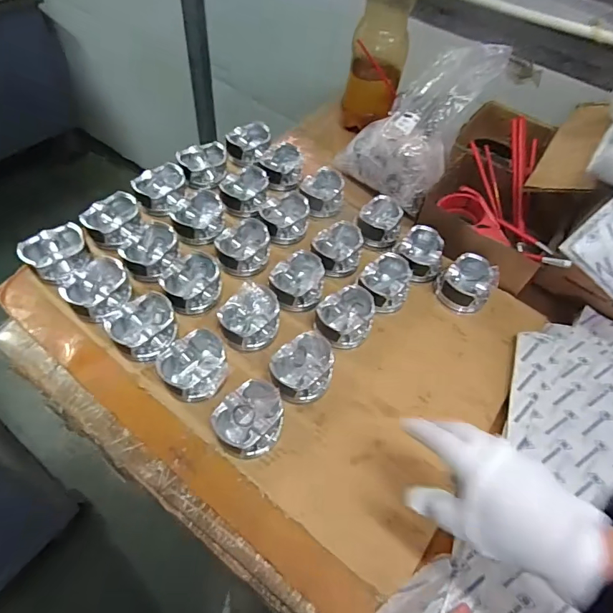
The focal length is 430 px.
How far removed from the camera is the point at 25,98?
5.454ft

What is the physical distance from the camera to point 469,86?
2.276ft

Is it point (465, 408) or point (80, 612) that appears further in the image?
point (80, 612)

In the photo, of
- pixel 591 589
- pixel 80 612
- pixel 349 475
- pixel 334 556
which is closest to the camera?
pixel 591 589

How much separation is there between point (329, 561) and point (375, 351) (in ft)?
0.870

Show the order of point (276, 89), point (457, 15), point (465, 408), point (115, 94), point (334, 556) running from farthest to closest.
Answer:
point (115, 94)
point (276, 89)
point (457, 15)
point (465, 408)
point (334, 556)

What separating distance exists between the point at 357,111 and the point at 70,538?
124.9 centimetres

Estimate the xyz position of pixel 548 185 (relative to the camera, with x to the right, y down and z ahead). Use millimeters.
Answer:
(343, -172, 605)

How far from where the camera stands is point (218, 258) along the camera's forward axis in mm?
642

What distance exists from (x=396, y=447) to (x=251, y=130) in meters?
0.598

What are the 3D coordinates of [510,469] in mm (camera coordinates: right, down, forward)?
(147, 117, 306)

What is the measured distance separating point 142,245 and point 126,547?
40.35 inches

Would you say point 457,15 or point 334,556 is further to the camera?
point 457,15

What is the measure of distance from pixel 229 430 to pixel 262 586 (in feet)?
0.533

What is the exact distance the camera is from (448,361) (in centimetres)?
59.0

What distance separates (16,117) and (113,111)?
1.263 ft

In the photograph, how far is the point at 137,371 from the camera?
556 millimetres

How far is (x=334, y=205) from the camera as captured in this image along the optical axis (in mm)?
728

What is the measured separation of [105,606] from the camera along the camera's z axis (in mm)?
1128

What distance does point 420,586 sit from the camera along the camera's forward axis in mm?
432

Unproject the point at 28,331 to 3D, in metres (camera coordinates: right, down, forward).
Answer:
(-0.377, 0.033, 0.577)

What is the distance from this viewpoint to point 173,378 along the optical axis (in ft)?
1.752

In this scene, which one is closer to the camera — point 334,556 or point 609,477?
point 334,556
